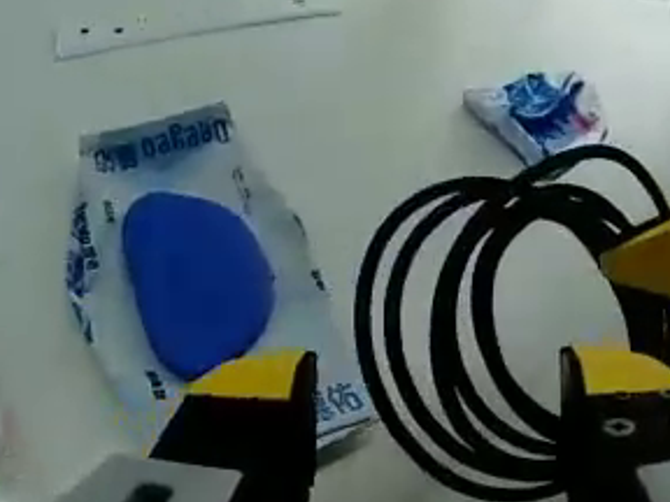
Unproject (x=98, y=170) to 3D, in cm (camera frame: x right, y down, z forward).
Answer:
(-14.6, -4.0, 27.3)

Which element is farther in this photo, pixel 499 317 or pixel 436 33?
pixel 436 33

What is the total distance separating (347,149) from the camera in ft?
1.13

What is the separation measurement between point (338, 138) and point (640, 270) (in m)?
0.25

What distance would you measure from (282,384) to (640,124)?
51.7 cm

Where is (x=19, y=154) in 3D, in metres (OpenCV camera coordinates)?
(-0.217, -0.048, 0.279)

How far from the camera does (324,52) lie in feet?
1.37

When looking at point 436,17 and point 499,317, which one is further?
point 436,17

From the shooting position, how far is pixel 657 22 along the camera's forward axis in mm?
751

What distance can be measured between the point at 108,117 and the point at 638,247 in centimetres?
32.9

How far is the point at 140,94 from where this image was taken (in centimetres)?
33.8

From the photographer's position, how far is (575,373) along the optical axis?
98 mm

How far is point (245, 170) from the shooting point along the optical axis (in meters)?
0.29

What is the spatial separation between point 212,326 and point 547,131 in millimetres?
323

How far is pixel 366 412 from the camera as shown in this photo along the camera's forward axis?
0.21 m

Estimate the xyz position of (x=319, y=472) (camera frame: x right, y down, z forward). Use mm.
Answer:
(-11, 101, 207)

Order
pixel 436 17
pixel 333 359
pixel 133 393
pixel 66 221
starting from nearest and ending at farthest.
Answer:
pixel 133 393 → pixel 333 359 → pixel 66 221 → pixel 436 17

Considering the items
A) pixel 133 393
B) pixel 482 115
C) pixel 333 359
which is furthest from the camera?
pixel 482 115

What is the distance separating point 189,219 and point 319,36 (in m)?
0.26

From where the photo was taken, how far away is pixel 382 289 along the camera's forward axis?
10.90 inches

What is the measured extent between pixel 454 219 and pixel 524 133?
0.10 metres

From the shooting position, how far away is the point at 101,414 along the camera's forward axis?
20.3 centimetres
